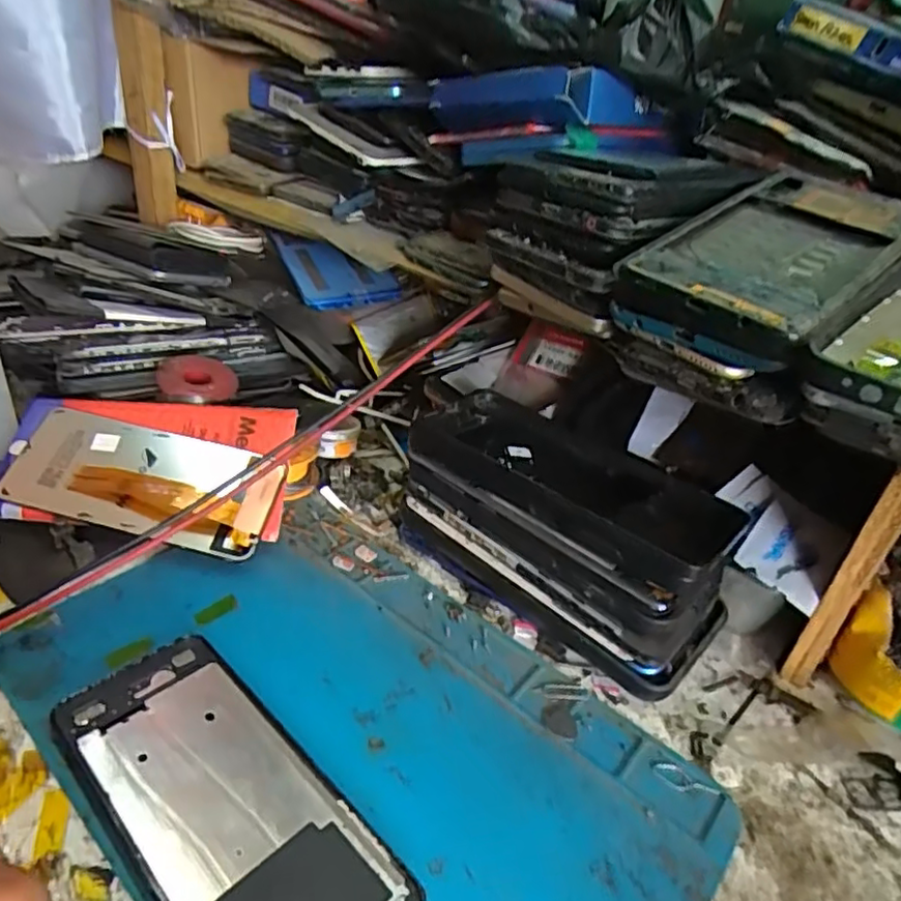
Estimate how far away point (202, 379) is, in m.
0.449
